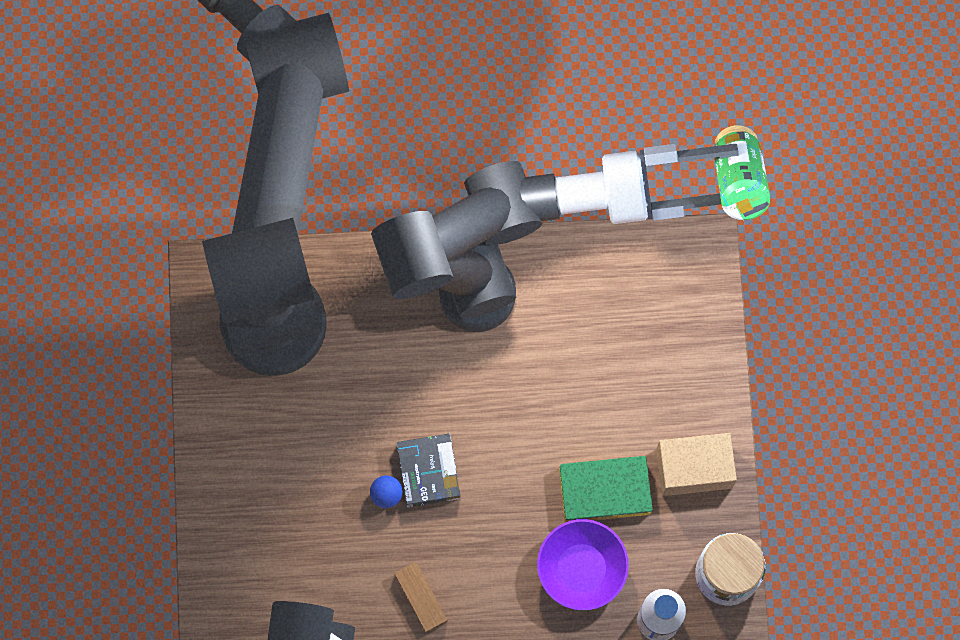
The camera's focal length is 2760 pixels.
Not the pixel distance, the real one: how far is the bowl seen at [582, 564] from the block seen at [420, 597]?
0.22 m.
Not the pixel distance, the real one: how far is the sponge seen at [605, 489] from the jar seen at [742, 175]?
0.46 m.
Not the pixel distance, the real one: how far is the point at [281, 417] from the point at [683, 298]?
0.56 m.
